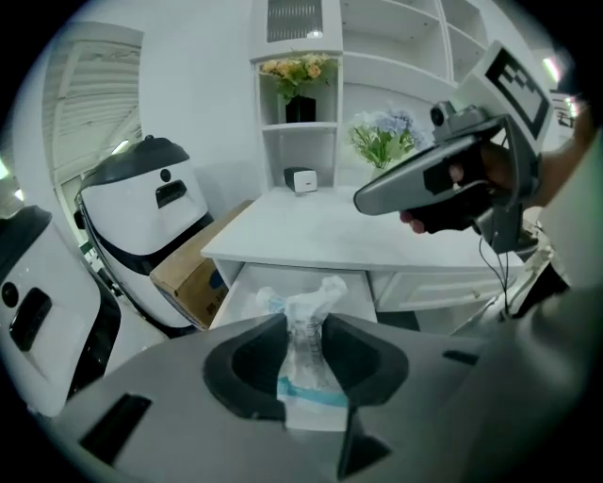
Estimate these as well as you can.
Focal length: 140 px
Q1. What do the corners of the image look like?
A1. The corners are dark, as the wide-angle lens gives a rounded view.

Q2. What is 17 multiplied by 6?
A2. 17 multiplied by 6 is 102.

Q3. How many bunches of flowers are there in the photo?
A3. Two bunches.

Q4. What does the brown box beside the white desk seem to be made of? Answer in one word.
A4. Cardboard

Q5. How much distance lies between the white tabletop at [310, 226] and the cardboard box at [187, 268], point to point? Roughly is fine.
A5. 36 centimeters

Q6. Give me the range from the camera to the drawer at [248, 289]. Roughly is fine.
A6. 39 centimeters

